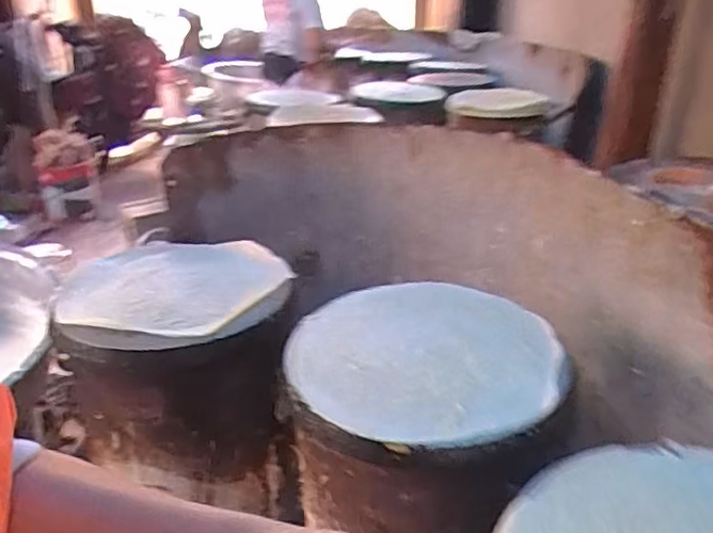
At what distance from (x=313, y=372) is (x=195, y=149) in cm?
79.4

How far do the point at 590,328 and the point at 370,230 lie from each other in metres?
0.59

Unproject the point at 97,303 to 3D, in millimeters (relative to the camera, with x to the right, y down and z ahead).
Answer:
(-415, 59, 1011)

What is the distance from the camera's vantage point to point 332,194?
1.49 meters

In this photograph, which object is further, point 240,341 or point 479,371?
point 240,341

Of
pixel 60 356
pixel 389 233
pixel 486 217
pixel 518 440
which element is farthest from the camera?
pixel 389 233

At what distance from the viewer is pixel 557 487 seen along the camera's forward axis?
0.62m

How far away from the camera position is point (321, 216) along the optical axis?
5.047 feet

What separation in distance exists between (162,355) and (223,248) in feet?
1.11

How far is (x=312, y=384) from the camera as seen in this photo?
0.80m

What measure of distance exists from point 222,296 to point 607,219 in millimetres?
641

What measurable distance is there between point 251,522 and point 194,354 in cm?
64.6

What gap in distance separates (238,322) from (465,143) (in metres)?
0.64

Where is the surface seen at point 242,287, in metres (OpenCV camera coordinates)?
(-0.188, 0.034, 1.041)

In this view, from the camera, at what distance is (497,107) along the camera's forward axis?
2131 mm

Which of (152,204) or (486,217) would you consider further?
(152,204)

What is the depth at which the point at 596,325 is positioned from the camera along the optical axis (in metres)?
1.11

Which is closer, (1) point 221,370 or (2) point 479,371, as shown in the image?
(2) point 479,371

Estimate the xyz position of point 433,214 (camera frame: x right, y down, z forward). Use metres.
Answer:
(0.177, -0.118, 1.436)

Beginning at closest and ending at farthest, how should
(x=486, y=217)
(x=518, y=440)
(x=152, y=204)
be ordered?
(x=518, y=440) < (x=486, y=217) < (x=152, y=204)

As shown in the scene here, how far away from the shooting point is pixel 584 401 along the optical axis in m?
1.19

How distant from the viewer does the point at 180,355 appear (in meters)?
0.89

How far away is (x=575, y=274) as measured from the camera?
1.19m
